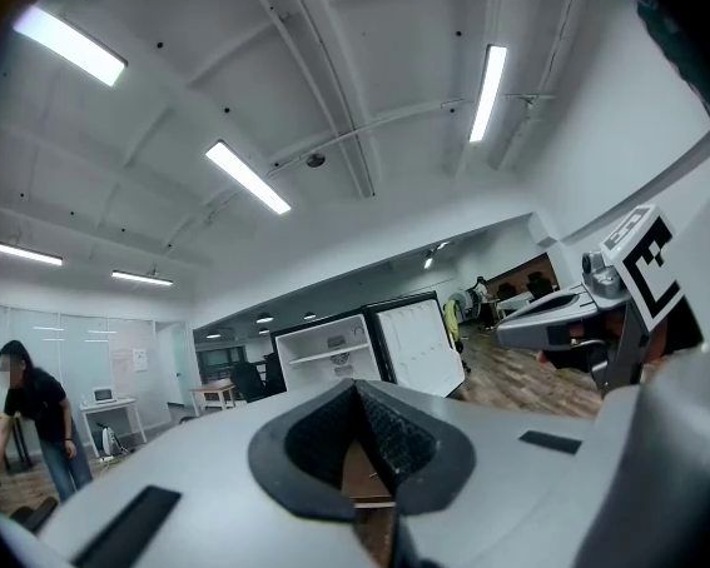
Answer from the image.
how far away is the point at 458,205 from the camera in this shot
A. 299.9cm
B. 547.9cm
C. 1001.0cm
A. 299.9cm
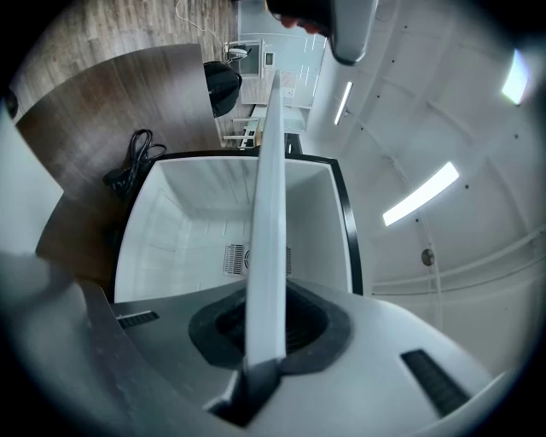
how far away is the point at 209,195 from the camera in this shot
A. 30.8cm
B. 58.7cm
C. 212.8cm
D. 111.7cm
A. 30.8cm
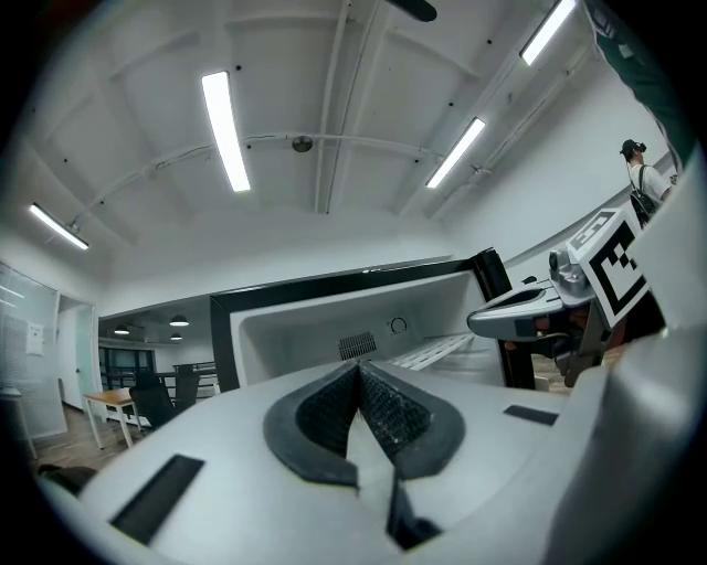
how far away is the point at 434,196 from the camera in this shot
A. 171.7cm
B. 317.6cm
B. 317.6cm
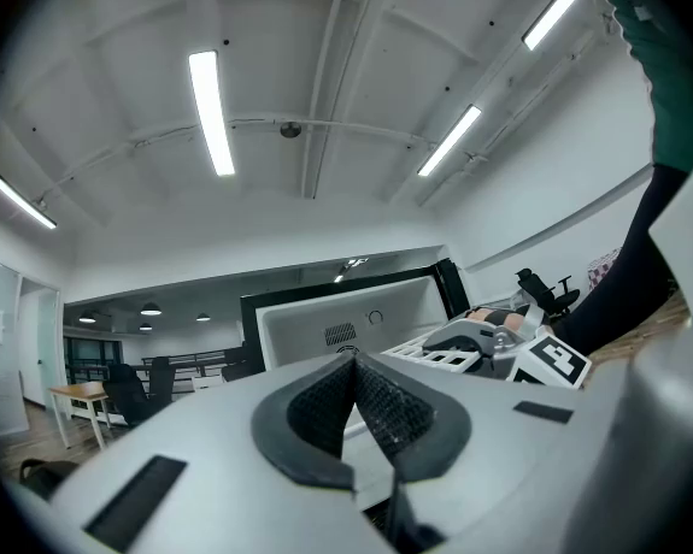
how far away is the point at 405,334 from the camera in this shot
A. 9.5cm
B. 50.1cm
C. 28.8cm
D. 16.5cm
B. 50.1cm
